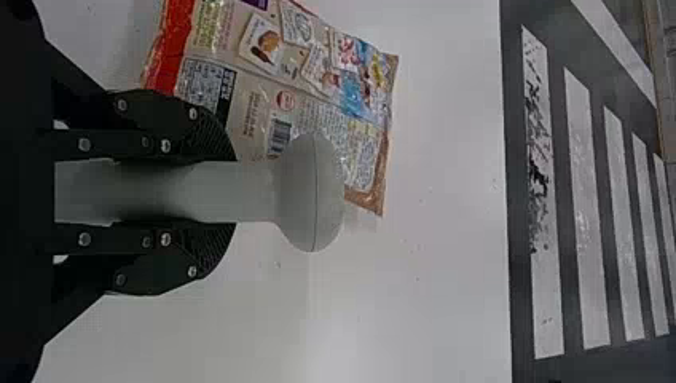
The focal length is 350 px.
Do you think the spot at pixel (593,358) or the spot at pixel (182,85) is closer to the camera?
The spot at pixel (182,85)
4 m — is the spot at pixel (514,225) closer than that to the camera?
Yes
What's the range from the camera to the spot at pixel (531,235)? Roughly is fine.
2.2 m
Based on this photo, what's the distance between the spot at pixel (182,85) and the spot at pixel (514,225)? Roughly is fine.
2.2 m
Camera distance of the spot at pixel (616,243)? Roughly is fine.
3.1 m
